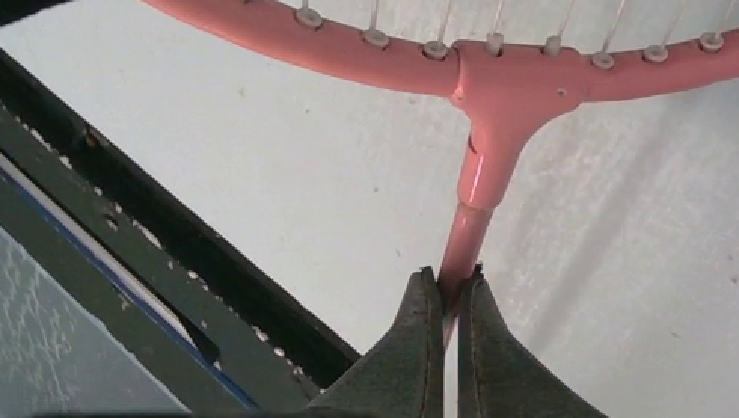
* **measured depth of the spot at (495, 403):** 7.6 centimetres.
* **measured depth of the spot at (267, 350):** 35.5 centimetres.
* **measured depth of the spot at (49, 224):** 45.5 centimetres.
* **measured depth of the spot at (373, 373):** 8.9 centimetres.
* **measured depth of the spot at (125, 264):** 42.2 centimetres.
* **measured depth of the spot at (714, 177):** 17.0 centimetres.
